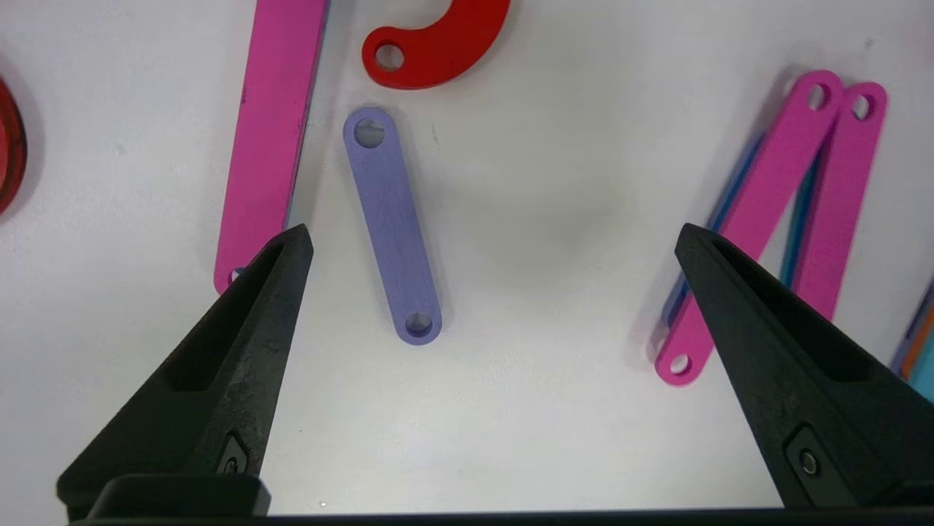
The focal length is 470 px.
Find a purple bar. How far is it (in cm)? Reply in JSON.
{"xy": [393, 226], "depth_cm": 16.8}
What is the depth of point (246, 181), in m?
0.155
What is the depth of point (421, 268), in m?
0.173
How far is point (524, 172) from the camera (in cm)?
17.5
